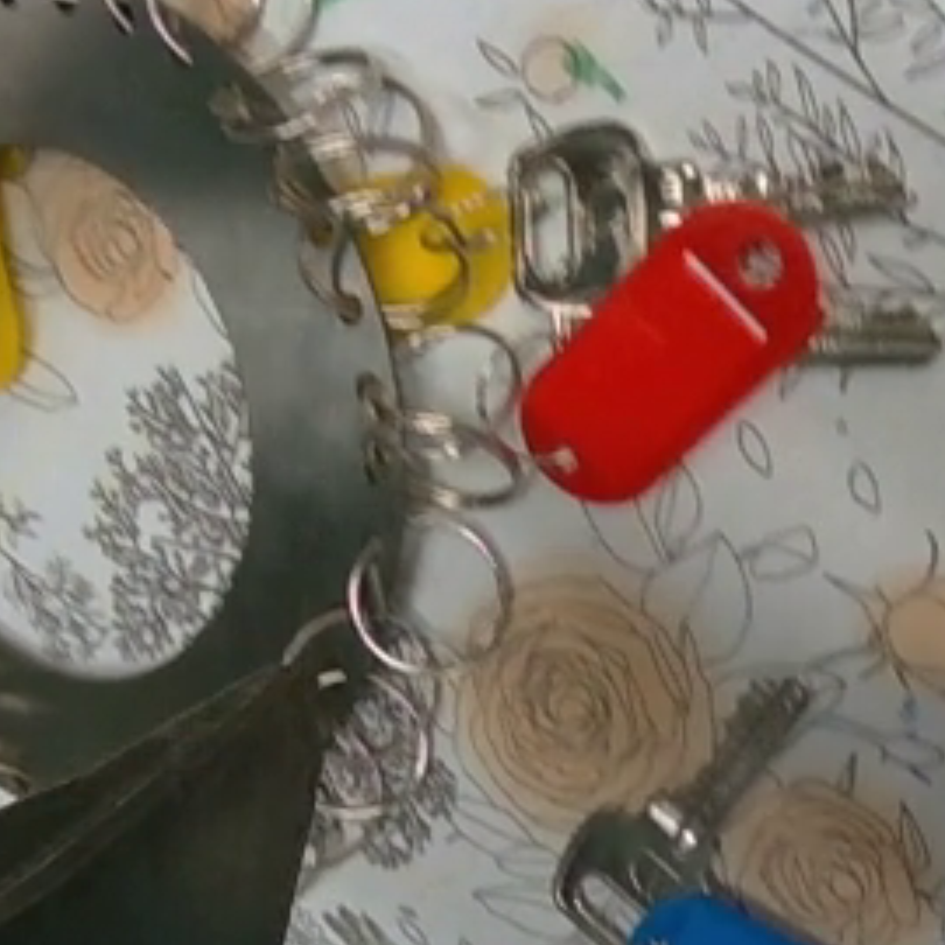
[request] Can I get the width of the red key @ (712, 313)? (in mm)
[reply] 21 millimetres
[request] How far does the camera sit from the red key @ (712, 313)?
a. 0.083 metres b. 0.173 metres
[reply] b
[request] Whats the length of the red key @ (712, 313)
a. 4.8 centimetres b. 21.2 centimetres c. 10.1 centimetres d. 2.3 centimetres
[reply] a
